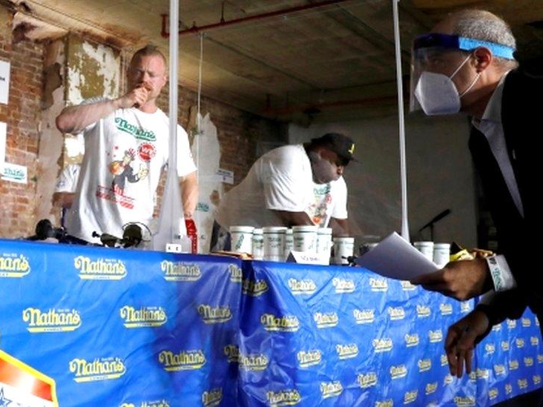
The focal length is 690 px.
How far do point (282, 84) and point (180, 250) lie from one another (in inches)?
209

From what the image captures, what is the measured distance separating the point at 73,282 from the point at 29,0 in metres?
5.27

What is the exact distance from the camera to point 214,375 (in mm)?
1604

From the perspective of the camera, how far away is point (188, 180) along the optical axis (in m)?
2.74

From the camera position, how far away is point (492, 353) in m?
3.14

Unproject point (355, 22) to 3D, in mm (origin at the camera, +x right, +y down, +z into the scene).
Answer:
(741, -1592, 6038)

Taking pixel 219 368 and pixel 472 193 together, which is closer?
pixel 219 368

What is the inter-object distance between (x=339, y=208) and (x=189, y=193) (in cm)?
94

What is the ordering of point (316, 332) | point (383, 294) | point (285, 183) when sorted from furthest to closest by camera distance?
point (285, 183) → point (383, 294) → point (316, 332)

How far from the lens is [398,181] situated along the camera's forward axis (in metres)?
5.23

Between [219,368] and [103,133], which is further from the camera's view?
[103,133]

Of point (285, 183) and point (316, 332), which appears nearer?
point (316, 332)

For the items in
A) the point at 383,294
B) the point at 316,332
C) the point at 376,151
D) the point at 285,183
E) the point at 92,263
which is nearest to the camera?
the point at 92,263

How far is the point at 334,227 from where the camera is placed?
3.38m

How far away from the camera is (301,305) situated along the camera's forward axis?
1866 mm

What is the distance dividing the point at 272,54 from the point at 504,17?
7.10 ft

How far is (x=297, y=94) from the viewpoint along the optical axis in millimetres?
6599

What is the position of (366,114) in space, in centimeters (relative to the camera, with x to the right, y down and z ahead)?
(88, -82, 636)

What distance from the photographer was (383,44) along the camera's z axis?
662 centimetres

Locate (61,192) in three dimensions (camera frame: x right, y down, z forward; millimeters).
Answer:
(-1428, -76, 4671)

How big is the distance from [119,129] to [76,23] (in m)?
4.14

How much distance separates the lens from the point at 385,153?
18.8 ft

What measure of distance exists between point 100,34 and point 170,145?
499 cm
